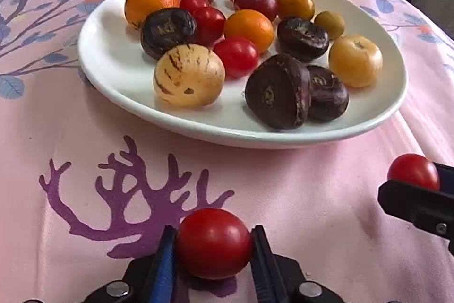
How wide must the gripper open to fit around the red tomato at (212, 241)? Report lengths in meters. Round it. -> about 0.03 meters
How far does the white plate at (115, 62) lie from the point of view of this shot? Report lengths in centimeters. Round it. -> about 19 centimeters
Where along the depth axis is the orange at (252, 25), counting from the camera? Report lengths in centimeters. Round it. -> about 19 centimeters
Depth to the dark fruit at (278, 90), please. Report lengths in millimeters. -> about 147 millimeters
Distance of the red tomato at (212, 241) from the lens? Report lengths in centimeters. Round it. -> about 11 centimeters
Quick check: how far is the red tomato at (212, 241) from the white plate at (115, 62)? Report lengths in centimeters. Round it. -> about 15 centimeters
